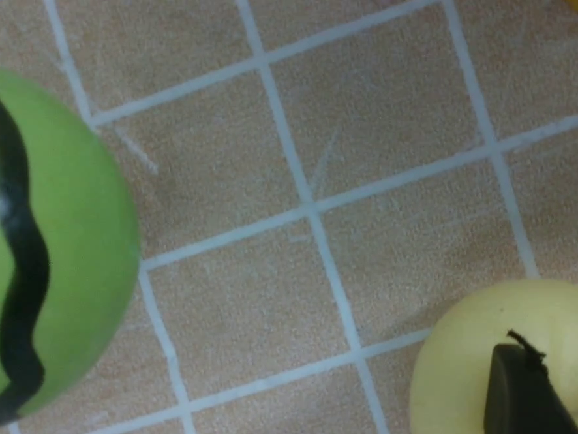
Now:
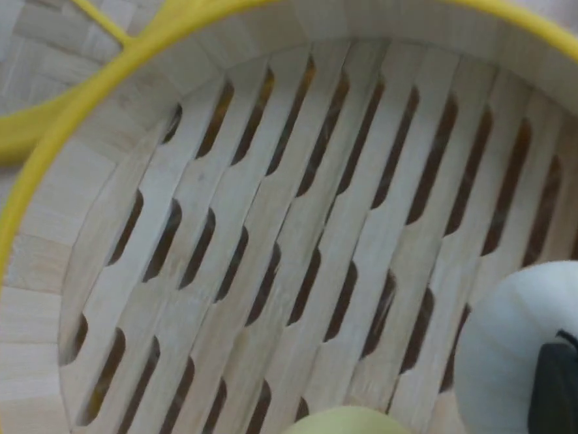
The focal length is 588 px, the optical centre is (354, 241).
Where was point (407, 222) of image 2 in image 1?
out of view
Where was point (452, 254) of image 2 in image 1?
out of view
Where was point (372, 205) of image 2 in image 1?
out of view
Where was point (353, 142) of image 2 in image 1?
out of view
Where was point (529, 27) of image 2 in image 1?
out of view
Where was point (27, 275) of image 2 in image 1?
out of view
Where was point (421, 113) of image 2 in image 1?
out of view
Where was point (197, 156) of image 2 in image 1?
out of view
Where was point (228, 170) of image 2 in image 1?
out of view
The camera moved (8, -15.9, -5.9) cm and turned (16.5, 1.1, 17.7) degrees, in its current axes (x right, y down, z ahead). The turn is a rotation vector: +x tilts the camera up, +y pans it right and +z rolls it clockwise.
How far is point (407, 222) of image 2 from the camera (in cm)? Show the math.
In image 1: out of view, so can't triangulate
Estimated depth ≈ 21.1 cm
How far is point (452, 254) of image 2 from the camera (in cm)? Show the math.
In image 1: out of view, so can't triangulate
Estimated depth ≈ 20.4 cm
